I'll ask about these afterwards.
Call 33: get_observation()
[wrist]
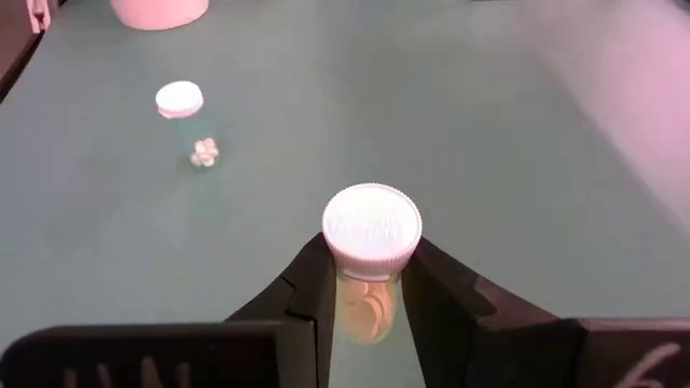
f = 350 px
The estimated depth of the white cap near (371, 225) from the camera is nine centimetres.
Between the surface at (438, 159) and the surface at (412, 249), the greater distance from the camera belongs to the surface at (438, 159).
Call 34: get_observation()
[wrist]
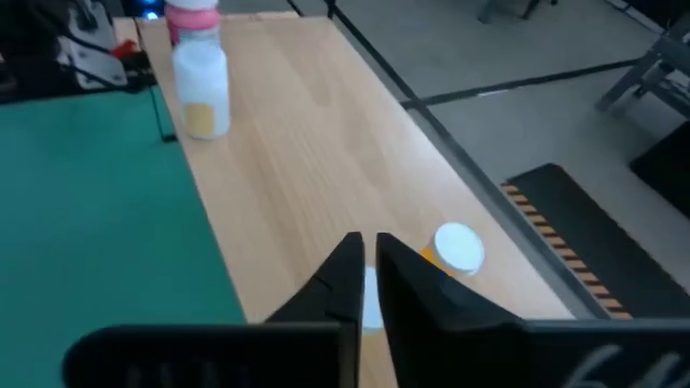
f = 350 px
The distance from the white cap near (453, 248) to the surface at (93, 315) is thirty-one centimetres.
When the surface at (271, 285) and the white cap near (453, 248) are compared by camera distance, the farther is the surface at (271, 285).
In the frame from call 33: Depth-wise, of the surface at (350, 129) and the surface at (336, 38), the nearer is the surface at (350, 129).
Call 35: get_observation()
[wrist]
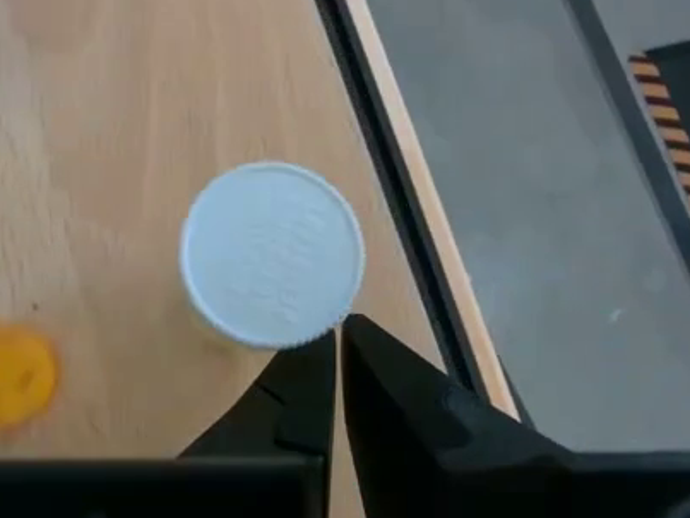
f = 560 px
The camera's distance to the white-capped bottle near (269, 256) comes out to eight centimetres.
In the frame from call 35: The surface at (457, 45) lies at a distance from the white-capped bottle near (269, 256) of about one hundred forty-five centimetres.
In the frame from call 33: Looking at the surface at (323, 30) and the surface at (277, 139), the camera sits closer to the surface at (277, 139).
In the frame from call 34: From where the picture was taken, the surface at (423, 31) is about two hundred fifty-nine centimetres away.
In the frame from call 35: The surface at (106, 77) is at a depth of fourteen centimetres.
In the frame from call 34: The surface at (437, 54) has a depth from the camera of two hundred forty-four centimetres.
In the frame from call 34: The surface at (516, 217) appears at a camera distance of one hundred sixty-eight centimetres.
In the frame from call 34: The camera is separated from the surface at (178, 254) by thirty-five centimetres.
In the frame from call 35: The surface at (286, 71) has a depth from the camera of fifteen centimetres.
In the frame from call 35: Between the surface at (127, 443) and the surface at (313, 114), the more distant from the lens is the surface at (313, 114).
